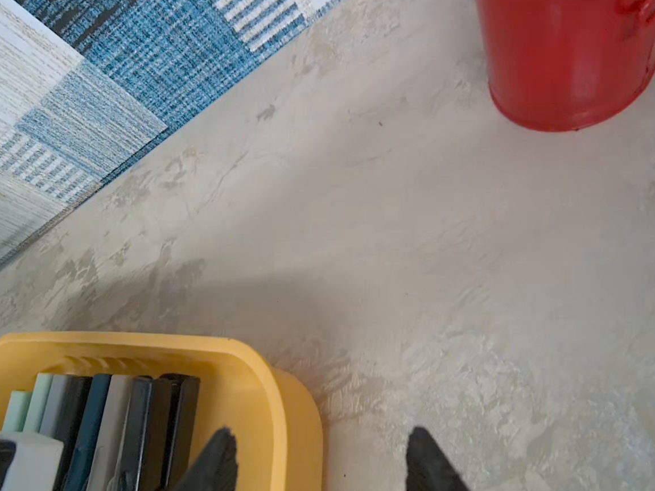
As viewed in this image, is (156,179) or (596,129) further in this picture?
(156,179)

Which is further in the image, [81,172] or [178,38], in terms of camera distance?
[81,172]

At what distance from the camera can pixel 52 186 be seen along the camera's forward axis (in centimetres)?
51.4

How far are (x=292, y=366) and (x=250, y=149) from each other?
204 millimetres

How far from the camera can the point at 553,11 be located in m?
0.172

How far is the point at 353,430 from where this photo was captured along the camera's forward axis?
241 millimetres

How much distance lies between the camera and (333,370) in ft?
0.853

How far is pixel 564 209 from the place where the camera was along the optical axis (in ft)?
0.740

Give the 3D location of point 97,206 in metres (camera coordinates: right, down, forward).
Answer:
(-0.297, -0.047, 0.486)

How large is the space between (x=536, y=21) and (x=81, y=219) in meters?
0.527

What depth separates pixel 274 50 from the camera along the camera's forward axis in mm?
438

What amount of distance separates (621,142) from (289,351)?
242mm

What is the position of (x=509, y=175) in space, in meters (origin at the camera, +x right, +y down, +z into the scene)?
(0.116, -0.042, 0.247)

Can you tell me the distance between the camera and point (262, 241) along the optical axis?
33.0cm

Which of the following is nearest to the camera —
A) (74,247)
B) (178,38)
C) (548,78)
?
(548,78)

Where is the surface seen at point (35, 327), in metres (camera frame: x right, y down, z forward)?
(-0.358, 0.094, 0.464)

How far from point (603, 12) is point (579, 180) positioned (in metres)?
0.086

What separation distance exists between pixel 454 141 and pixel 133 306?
332mm

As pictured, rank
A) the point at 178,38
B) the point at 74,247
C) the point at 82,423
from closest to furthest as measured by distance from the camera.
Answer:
the point at 82,423, the point at 178,38, the point at 74,247

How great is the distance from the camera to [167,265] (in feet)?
1.245

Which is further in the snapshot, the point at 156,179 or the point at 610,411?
the point at 156,179

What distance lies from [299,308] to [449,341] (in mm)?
112

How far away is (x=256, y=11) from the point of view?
15.76 inches
